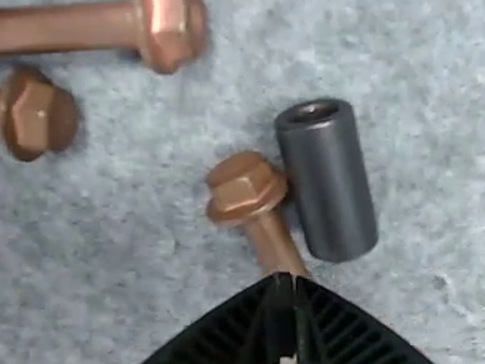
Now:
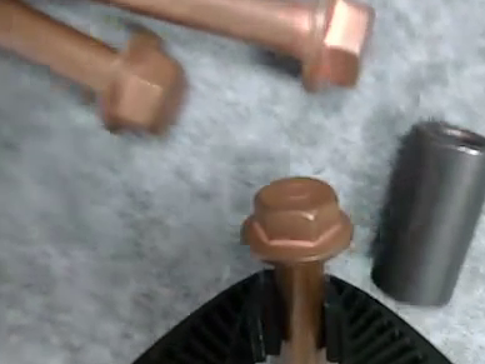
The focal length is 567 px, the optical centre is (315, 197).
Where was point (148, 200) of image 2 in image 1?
[89, 204]
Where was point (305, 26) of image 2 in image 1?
[136, 20]
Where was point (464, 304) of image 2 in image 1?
[384, 209]
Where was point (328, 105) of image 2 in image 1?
[199, 77]
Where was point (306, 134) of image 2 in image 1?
[191, 107]
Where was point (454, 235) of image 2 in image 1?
[333, 154]
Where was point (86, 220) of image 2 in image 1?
[48, 237]
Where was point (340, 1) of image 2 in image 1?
out of view
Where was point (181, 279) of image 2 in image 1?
[144, 261]
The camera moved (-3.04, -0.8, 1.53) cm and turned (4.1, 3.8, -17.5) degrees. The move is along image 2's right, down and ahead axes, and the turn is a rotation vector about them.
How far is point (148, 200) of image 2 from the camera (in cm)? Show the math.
Same point in image 1: (89, 204)
Lens distortion: small
Corrected for the turn = (89, 204) rotated by (-4.1, -3.8, 17.5) degrees = (47, 169)
Parallax in x = 47 - 148 = -101 px
Pixels from centre = 47 - 315 = -268 px
Depth = (focal length * move right - pixels from centre * move ahead) / parallax = (567 * (-3.04) - (-268) * 1.53) / (-101) = (-1723.68 - (-410.04)) / (-101) = -1313.64 / (-101) = 13.0 cm
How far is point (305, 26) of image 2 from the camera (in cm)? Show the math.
Same point in image 1: (136, 20)
Lens distortion: small
Corrected for the turn = (136, 20) rotated by (-4.1, -3.8, 17.5) degrees = (155, 9)
Parallax in x = 155 - 305 = -150 px
Pixels from centre = 155 - 315 = -160 px
Depth = (focal length * move right - pixels from centre * move ahead) / parallax = (567 * (-3.04) - (-160) * 1.53) / (-150) = (-1723.68 - (-244.8)) / (-150) = -1478.88 / (-150) = 9.9 cm
